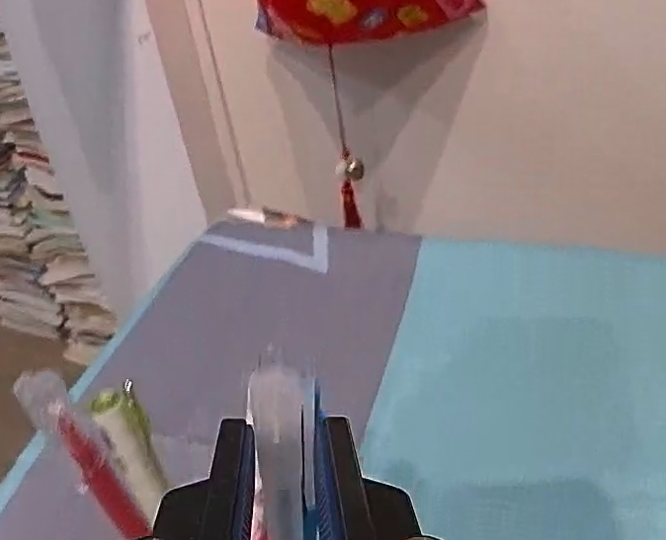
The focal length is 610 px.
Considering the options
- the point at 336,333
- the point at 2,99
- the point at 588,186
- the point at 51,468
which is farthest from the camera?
the point at 2,99

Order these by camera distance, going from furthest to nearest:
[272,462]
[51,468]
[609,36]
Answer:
[609,36]
[51,468]
[272,462]

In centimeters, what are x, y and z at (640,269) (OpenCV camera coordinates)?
(20.2, -0.1, 36.4)

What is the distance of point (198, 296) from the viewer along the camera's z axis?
39.9cm

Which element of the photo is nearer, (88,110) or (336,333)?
(336,333)

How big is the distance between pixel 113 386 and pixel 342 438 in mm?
265

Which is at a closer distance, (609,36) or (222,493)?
(222,493)

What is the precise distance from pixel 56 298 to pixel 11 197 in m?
0.218

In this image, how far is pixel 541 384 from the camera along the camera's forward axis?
0.303 meters

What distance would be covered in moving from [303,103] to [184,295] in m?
0.303

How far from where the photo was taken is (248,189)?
2.392ft

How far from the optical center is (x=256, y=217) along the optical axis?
19.16 inches

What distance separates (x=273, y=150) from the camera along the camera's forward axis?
2.231 feet

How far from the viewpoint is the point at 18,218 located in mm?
993

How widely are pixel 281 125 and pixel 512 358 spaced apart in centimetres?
42.2

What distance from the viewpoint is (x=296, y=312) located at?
14.74 inches

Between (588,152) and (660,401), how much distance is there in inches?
12.90

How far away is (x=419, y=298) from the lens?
14.57 inches

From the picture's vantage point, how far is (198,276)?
1.370 ft

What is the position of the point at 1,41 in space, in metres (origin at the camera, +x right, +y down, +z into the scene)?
(-0.471, -0.333, 0.739)

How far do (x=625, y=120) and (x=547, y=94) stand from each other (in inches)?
3.10

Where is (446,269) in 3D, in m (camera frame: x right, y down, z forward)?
(0.073, -0.001, 0.390)
